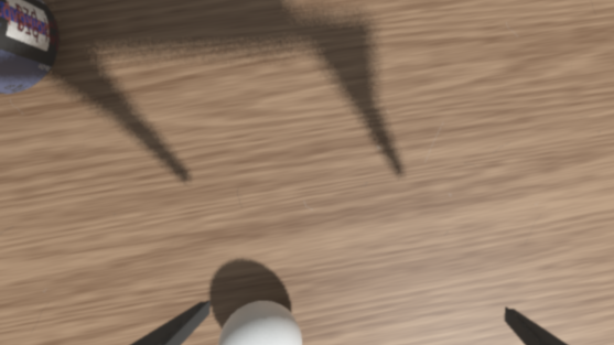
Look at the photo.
the point at (575, 190) horizontal offset from tool tip = 12cm right
required lateral move for the point at (30, 248) = Left
end effector to the point at (30, 248) axial = 6cm
Image vertical correction to aim the gripper at the point at (575, 190) = Up
